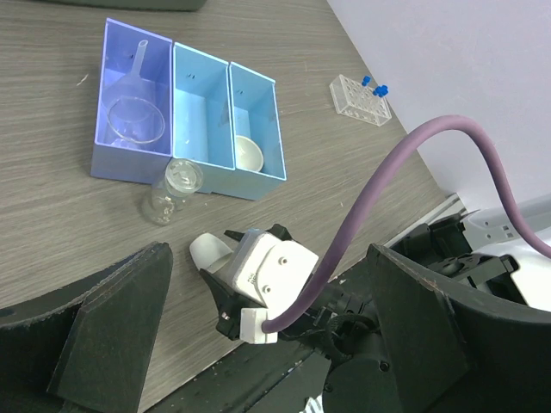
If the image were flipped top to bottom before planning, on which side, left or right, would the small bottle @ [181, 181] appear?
left
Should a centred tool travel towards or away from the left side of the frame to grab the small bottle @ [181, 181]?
towards
